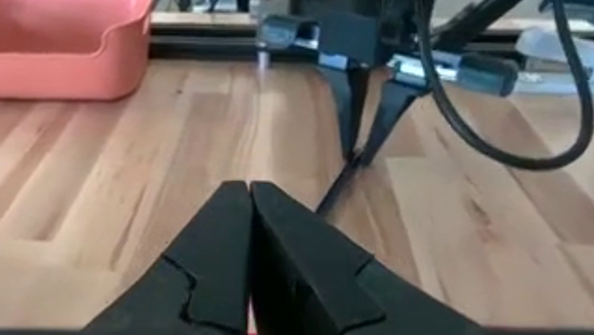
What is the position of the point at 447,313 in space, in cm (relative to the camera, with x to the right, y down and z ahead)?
(1.5, 1.5, 6.7)

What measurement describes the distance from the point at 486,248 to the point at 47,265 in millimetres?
269

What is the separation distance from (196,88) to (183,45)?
9.5 cm

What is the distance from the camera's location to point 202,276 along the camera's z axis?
2.74 inches

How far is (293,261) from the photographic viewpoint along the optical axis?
0.250 feet

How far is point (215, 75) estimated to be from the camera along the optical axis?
0.623 metres

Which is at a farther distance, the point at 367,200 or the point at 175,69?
the point at 175,69

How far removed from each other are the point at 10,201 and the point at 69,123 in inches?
4.91

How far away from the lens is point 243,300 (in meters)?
0.066

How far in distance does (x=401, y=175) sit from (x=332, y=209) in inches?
2.90

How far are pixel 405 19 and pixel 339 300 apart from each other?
34.8 centimetres

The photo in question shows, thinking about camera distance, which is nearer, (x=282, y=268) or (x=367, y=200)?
(x=282, y=268)

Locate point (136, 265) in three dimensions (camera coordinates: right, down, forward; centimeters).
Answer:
(-9.7, 5.9, 36.0)

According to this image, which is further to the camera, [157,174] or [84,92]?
[84,92]

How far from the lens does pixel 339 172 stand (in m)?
0.471

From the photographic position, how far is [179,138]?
500 mm

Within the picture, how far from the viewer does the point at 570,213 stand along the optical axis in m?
0.440

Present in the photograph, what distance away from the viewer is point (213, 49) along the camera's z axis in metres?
0.662

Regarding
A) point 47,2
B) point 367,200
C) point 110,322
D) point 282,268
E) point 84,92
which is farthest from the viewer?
point 47,2

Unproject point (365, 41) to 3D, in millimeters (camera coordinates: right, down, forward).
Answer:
(44, -83, 400)

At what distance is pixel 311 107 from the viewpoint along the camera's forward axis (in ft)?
1.868

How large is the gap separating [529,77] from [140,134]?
383 millimetres

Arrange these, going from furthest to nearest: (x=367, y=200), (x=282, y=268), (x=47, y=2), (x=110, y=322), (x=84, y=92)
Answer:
1. (x=47, y=2)
2. (x=84, y=92)
3. (x=367, y=200)
4. (x=282, y=268)
5. (x=110, y=322)
